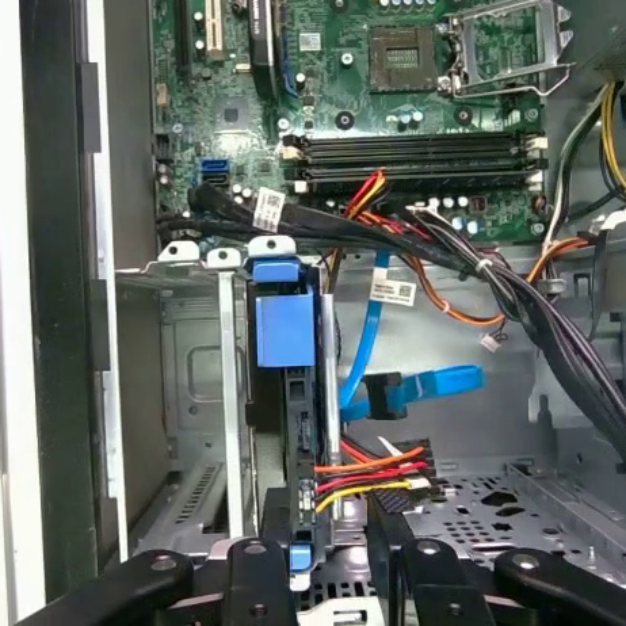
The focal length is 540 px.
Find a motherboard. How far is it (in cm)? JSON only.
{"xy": [298, 84], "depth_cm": 33.0}
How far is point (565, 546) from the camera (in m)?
0.240
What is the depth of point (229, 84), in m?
0.337
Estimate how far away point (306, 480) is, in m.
0.192
